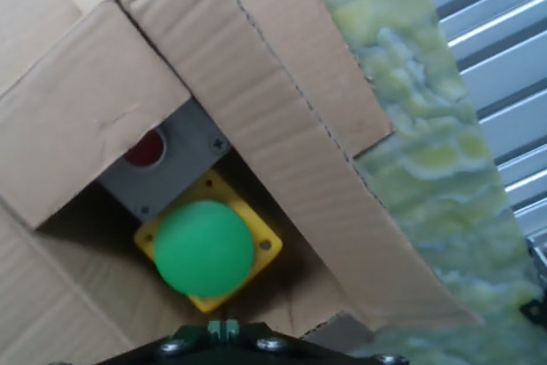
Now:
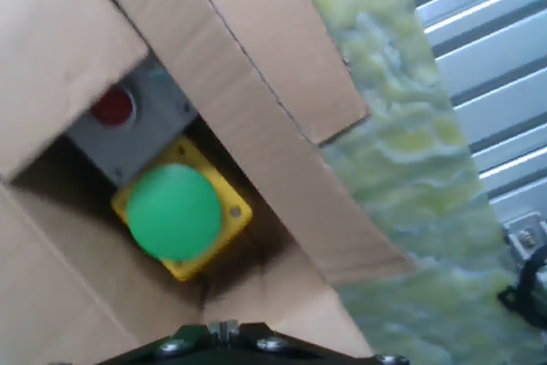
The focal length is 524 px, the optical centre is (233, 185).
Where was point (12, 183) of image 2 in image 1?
[38, 229]
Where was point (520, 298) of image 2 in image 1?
[545, 311]
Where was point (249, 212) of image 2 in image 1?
[279, 244]
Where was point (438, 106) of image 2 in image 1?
[464, 120]
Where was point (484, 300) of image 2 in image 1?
[507, 312]
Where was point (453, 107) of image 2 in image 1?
[478, 121]
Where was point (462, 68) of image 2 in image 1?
[488, 81]
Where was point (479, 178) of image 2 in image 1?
[505, 191]
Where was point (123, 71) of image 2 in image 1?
[162, 118]
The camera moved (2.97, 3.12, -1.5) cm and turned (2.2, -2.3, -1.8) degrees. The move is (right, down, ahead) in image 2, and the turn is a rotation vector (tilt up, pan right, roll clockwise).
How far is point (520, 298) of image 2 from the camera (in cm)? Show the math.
Same point in image 1: (545, 311)
Lens distortion: small
Without the rotation = (545, 311) rotated by (-2.2, 2.3, 1.8) degrees = (573, 346)
Disparity in x = 573 - 520 = 53 px
Pixels from centre = 573 - 233 = 340 px
Depth = (focal length * move right - pixels from centre * move ahead) / disparity = (524 * 2.97 - 340 * (-1.5)) / 53 = (1556.28 - (-510)) / 53 = 2066.28 / 53 = 39.0 cm
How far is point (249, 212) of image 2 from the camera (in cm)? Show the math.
Same point in image 1: (279, 244)
Lens distortion: small
Without the rotation = (279, 244) rotated by (-2.2, 2.3, 1.8) degrees = (298, 267)
Disparity in y = 267 - 212 = 55 px
Pixels from centre = 267 - 185 = 82 px
Depth = (focal length * move down - pixels from centre * move ahead) / disparity = (524 * 3.12 - 82 * (-1.5)) / 55 = (1634.88 - (-123)) / 55 = 1757.88 / 55 = 32.0 cm
